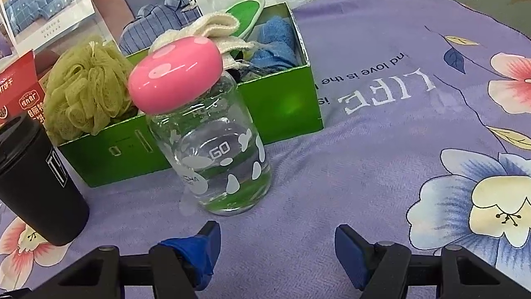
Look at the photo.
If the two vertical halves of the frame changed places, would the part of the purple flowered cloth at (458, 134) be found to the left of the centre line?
yes

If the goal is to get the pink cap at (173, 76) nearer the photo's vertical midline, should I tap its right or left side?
left

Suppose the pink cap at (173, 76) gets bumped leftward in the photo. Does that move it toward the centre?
no

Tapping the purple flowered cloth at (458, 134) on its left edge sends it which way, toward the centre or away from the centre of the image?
away from the centre

